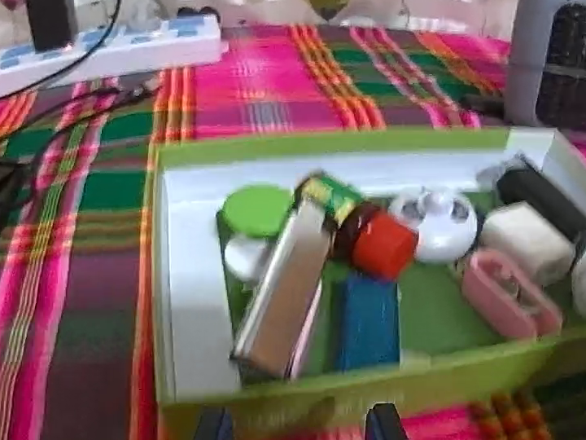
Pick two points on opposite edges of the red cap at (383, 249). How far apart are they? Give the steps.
Actual size ≈ 2.5 cm
Opposite edges: (369, 274), (400, 222)
Apparent size = √((400 − 369)² + (274 − 222)²) = 61 px
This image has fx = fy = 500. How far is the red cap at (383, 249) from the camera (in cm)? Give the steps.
Depth = focal length × actual size / apparent size = 500 × 2.5 / 61 = 20.5 cm
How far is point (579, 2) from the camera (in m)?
0.252
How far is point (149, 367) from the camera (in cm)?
19.0
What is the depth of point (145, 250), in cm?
23.5
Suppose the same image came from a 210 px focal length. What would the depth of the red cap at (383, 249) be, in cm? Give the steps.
Depth = focal length × actual size / apparent size = 210 × 2.5 / 61 = 8.6 cm
